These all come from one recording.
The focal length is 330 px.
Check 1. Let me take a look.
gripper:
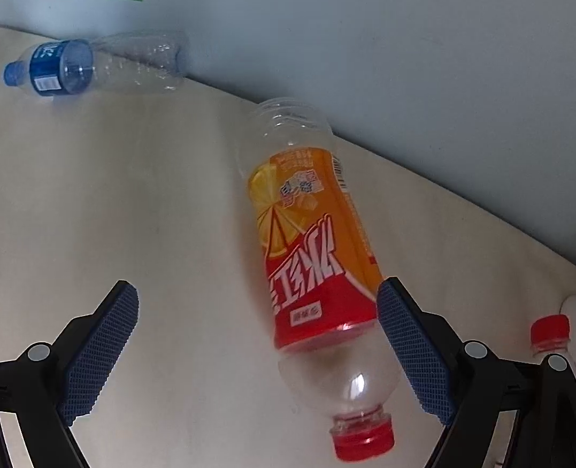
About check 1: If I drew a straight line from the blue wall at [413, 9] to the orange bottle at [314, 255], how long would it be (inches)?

6.2 in

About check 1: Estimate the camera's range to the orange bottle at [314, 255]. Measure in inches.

6.0 in

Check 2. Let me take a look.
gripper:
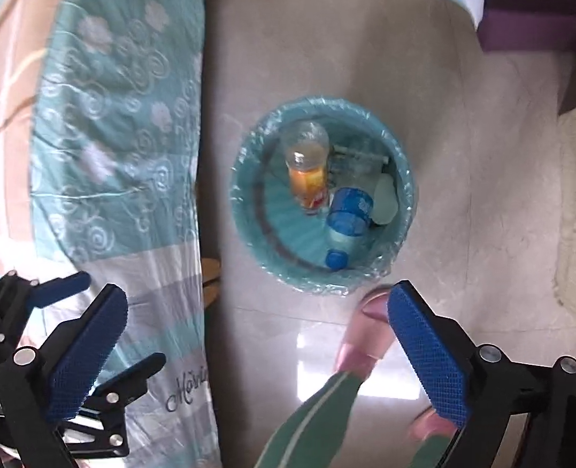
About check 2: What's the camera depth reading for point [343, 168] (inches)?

22.9 in

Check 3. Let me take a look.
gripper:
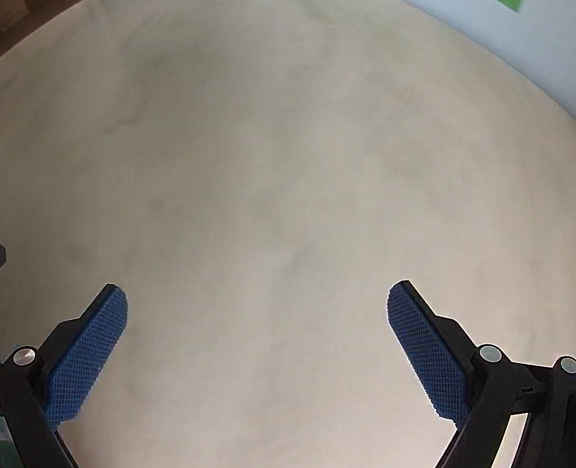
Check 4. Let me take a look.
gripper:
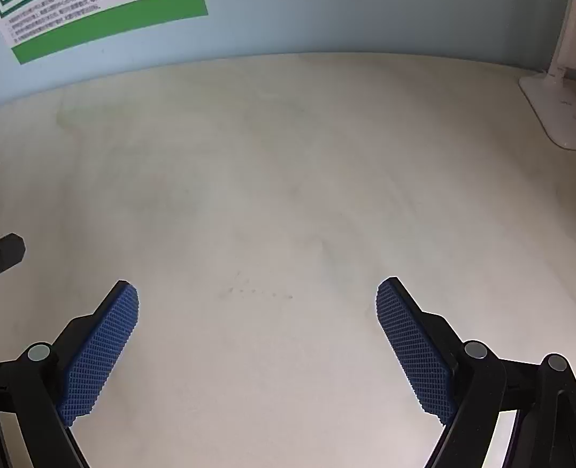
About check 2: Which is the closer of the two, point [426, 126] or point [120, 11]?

Point [120, 11]

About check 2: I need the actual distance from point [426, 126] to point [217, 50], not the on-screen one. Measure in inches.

20.4 in

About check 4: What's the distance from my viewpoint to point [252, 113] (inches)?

14.4 in

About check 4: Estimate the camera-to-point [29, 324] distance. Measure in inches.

9.8 in

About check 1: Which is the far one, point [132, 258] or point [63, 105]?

Point [63, 105]

